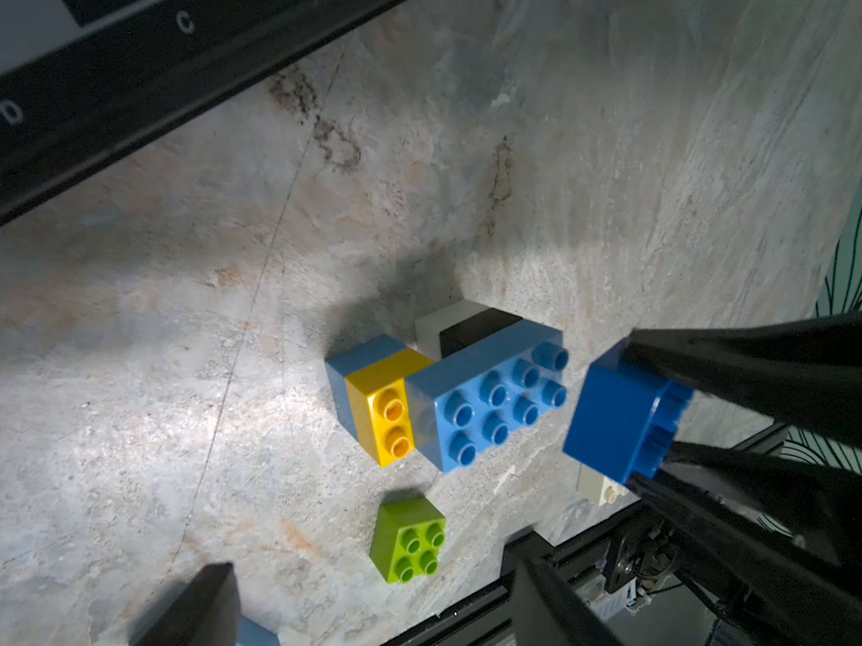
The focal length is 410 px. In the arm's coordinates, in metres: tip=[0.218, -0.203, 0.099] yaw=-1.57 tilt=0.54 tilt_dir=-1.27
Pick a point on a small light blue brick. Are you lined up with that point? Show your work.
Small light blue brick: pixel (378, 347)
Where the gripper would land: (263, 414)
Gap right in the picture ≈ 0.049 m
Gap up in the picture ≈ 0.022 m
Picture right, in the arm's axes = (cos(yaw), sin(yaw)) = (cos(-1.57), sin(-1.57)) = (0.001, -1.000)
Picture up, in the arm's axes = (-sin(yaw), cos(yaw)) = (1.000, 0.001)
Move = gap right × picture right + gap up × picture up = 0.049 × (0.001, -1.000) + 0.022 × (1.000, 0.001) = (0.022, -0.049) m
Target = tip + move = (0.218, -0.203) + (0.022, -0.049) = (0.240, -0.252) m
Distance to move = √(0.022² + (-0.049)²) = 0.054 m
Lined up (within 0.02 m)? 0.054 ≥ 0.02, so no
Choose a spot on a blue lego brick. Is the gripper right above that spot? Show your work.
Blue lego brick: pixel (632, 403)
Where the gripper would land: (263, 414)
Gap right in the picture ≈ 0.086 m
Gap up in the picture ≈ 0.024 m
Picture right, in the arm's axes = (cos(yaw), sin(yaw)) = (cos(-1.57), sin(-1.57)) = (0.001, -1.000)
Picture up, in the arm's axes = (-sin(yaw), cos(yaw)) = (1.000, 0.001)
Move = gap right × picture right + gap up × picture up = 0.086 × (0.001, -1.000) + 0.024 × (1.000, 0.001) = (0.024, -0.086) m
Target = tip + move = (0.218, -0.203) + (0.024, -0.086) = (0.242, -0.289) m
Distance to move = √(0.024² + (-0.086)²) = 0.089 m
Lined up (within 0.02 m)? 0.089 ≥ 0.02, so no
